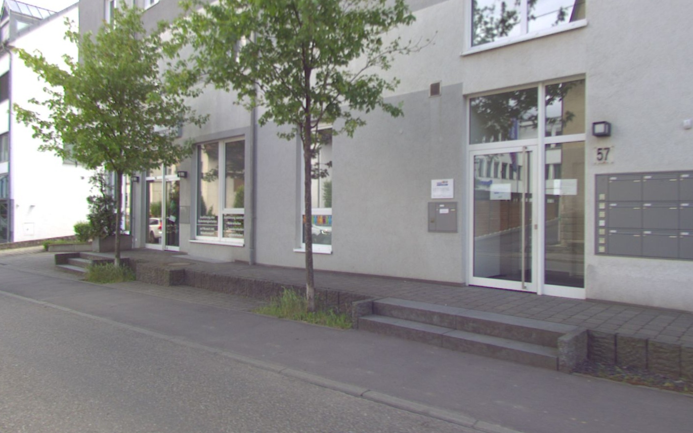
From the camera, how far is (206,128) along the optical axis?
41.8 feet

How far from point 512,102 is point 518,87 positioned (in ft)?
4.77

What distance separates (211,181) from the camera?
15420 mm

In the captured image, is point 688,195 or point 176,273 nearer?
point 688,195

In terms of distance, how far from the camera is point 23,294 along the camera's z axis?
9.78 m

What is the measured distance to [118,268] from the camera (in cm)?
1141

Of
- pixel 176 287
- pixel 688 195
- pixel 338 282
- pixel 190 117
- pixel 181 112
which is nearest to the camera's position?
pixel 688 195

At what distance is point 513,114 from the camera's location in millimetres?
9287

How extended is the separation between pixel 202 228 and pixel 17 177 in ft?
56.7

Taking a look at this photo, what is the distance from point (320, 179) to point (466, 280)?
5561mm

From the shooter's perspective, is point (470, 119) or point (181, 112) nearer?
point (470, 119)

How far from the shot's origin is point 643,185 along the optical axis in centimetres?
629

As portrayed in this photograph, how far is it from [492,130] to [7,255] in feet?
64.9

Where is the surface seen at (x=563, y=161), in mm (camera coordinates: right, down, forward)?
(4106, -1009, 9636)

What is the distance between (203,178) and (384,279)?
6.95 metres

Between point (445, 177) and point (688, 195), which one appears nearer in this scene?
point (688, 195)

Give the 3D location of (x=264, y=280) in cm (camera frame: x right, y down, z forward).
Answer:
(-151, 112, 895)

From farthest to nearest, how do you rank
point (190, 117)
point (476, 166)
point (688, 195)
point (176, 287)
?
point (190, 117) → point (176, 287) → point (476, 166) → point (688, 195)

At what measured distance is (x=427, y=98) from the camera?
829 cm

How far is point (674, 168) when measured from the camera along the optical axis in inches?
238

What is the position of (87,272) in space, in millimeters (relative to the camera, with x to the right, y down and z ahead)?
(-6392, 1342, 11846)

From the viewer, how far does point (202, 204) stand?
13519mm

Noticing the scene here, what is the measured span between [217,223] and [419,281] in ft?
20.8
